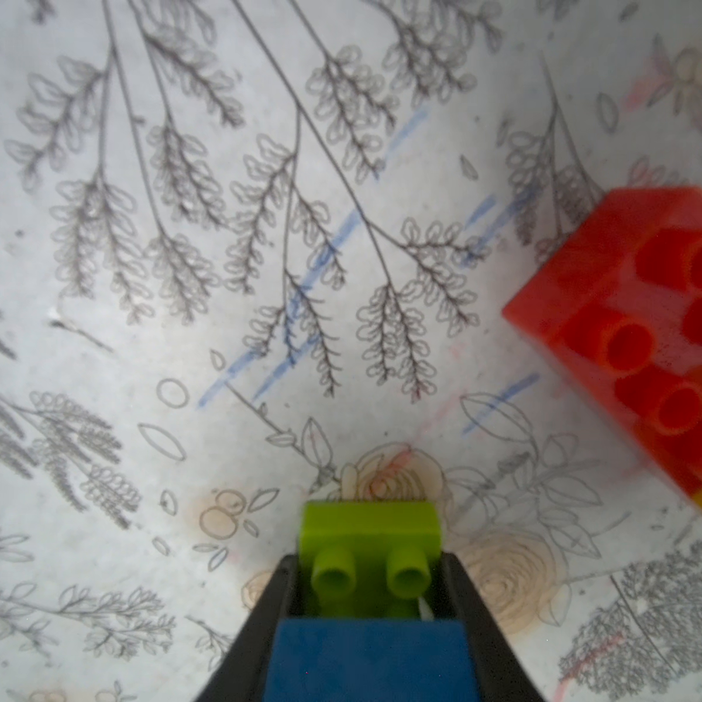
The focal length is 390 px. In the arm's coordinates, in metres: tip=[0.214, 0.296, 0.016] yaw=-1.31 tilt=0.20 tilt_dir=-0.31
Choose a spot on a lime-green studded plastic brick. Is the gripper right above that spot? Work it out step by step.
Lime-green studded plastic brick: pixel (371, 533)
Where the gripper would land: (370, 575)
Offset right in the image ≈ 0.000 m
Offset up in the image ≈ 0.015 m
Image right, in the arm's axes = (cos(yaw), sin(yaw)) = (cos(-1.31), sin(-1.31)) = (0.258, -0.966)
Image up, in the arm's axes = (-sin(yaw), cos(yaw)) = (0.966, 0.258)
Move = offset right × image right + offset up × image up = 0.000 × (0.258, -0.966) + 0.015 × (0.966, 0.258) = (0.014, 0.004) m
Target = tip + move = (0.214, 0.296) + (0.014, 0.004) = (0.228, 0.300) m
Distance to move = √(0.014² + 0.004²) = 0.015 m
Lined up (within 0.02 m)? 0.015 < 0.02, so yes
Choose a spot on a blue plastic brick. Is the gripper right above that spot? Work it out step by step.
Blue plastic brick: pixel (362, 653)
Where the gripper would land: (370, 575)
Offset right in the image ≈ -0.005 m
Offset up in the image ≈ 0.013 m (measured parallel to the ground, though from here the point appears below the landing spot)
Image right, in the arm's axes = (cos(yaw), sin(yaw)) = (cos(-1.31), sin(-1.31)) = (0.258, -0.966)
Image up, in the arm's axes = (-sin(yaw), cos(yaw)) = (0.966, 0.258)
Move = offset right × image right + offset up × image up = -0.005 × (0.258, -0.966) + 0.013 × (0.966, 0.258) = (0.011, 0.008) m
Target = tip + move = (0.214, 0.296) + (0.011, 0.008) = (0.225, 0.304) m
Distance to move = √(0.011² + 0.008²) = 0.014 m
Lined up (within 0.02 m)? 0.014 < 0.02, so yes
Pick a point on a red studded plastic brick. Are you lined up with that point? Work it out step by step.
Red studded plastic brick: pixel (663, 327)
Where the gripper would land: (370, 575)
Offset right in the image ≈ 0.047 m
Offset up in the image ≈ 0.060 m
Image right, in the arm's axes = (cos(yaw), sin(yaw)) = (cos(-1.31), sin(-1.31)) = (0.258, -0.966)
Image up, in the arm's axes = (-sin(yaw), cos(yaw)) = (0.966, 0.258)
Move = offset right × image right + offset up × image up = 0.047 × (0.258, -0.966) + 0.060 × (0.966, 0.258) = (0.070, -0.030) m
Target = tip + move = (0.214, 0.296) + (0.070, -0.030) = (0.284, 0.266) m
Distance to move = √(0.070² + (-0.030)²) = 0.076 m
Lined up (within 0.02 m)? 0.076 ≥ 0.02, so no
